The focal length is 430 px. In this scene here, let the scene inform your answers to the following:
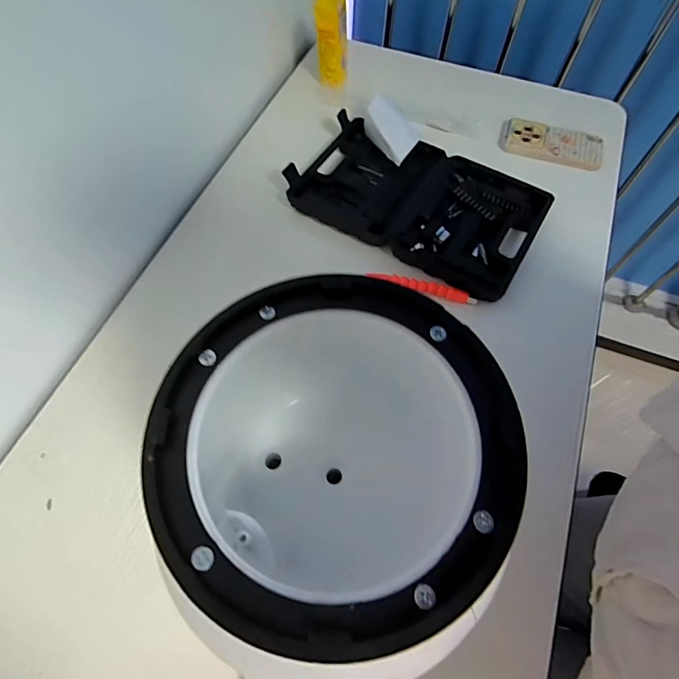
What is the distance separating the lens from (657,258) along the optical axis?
121.7cm

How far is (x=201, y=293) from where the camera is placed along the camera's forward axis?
1.886 ft

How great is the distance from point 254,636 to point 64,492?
0.436 metres

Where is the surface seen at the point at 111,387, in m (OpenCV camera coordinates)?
(-0.270, 0.057, 0.503)

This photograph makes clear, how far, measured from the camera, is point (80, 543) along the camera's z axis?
43.7 cm

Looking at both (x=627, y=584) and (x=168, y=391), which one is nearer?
(x=168, y=391)

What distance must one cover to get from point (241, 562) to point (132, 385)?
0.423 m

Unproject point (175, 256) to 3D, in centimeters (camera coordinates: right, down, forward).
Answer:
(-21.7, -11.0, 56.4)

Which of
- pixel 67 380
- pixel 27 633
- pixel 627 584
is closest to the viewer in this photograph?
pixel 627 584

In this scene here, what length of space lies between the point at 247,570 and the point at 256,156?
2.169 ft

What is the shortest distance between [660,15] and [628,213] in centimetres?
48.6

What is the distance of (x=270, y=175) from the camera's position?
2.200ft

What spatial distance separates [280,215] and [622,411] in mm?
1301

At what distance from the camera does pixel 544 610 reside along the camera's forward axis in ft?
1.705

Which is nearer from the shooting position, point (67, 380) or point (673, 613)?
point (673, 613)

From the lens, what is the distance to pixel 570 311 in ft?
2.159

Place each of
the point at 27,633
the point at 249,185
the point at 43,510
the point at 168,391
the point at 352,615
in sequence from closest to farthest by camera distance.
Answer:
the point at 352,615
the point at 168,391
the point at 27,633
the point at 43,510
the point at 249,185

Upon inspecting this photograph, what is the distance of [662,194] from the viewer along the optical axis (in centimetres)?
106.1

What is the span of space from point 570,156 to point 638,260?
737 millimetres

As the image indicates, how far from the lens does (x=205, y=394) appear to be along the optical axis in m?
0.165

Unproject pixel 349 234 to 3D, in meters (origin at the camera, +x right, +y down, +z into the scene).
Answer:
(0.014, -0.150, 0.609)

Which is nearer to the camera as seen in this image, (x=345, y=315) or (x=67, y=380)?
(x=345, y=315)

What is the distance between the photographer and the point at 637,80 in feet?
2.793
